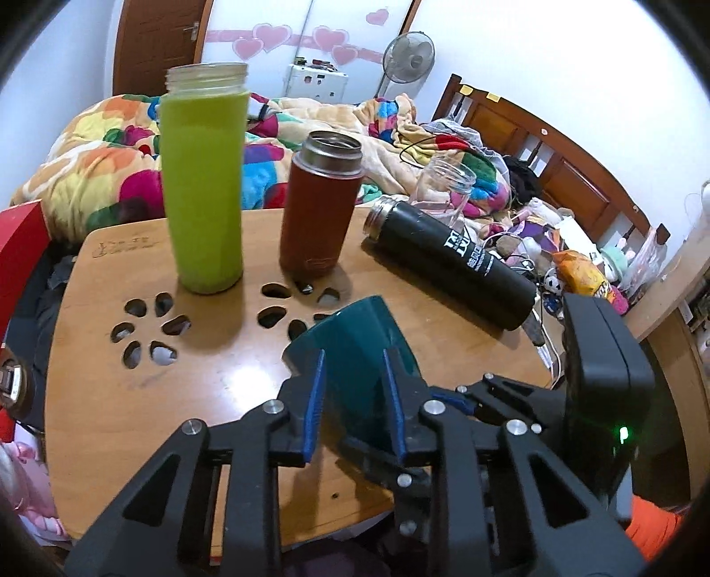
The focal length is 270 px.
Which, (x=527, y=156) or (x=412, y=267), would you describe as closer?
(x=412, y=267)

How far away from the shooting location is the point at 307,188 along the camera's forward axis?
0.194m

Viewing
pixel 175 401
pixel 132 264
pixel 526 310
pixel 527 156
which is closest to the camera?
pixel 175 401

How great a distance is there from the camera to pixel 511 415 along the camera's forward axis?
13.6cm

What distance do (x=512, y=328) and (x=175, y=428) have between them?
13.05 inches

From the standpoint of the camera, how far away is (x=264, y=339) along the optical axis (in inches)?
8.08

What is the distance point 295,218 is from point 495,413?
0.683ft

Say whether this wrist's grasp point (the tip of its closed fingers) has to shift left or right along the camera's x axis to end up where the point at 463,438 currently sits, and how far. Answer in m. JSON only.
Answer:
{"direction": "right", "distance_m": 0.030}

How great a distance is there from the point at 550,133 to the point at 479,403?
138.4 cm

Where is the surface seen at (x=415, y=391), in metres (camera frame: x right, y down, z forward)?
(0.021, 0.036, 0.088)

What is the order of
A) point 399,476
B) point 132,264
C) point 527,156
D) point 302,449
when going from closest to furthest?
point 302,449 < point 399,476 < point 132,264 < point 527,156

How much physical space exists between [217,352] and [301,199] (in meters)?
0.135

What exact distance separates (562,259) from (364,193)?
63.7cm

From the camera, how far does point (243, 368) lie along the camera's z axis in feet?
0.602

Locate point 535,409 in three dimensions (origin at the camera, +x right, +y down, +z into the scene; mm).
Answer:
(114, 78, 133)

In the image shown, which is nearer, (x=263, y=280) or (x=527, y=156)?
(x=263, y=280)

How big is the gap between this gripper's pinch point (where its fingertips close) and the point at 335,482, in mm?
95

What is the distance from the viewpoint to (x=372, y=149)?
2.057ft

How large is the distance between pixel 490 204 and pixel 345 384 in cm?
84.8

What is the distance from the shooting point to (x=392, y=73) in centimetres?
138.8

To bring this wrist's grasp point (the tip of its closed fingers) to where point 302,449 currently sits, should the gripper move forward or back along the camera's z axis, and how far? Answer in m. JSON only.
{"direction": "back", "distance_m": 0.066}

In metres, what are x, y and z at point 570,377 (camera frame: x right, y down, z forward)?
(0.103, 0.043, 0.095)

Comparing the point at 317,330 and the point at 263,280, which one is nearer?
the point at 317,330

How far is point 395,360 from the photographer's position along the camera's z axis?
0.109 meters

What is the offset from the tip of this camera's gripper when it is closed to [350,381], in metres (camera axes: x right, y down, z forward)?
(-0.002, 0.012, 0.000)

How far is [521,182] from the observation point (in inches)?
35.32

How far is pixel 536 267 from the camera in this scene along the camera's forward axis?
0.762m
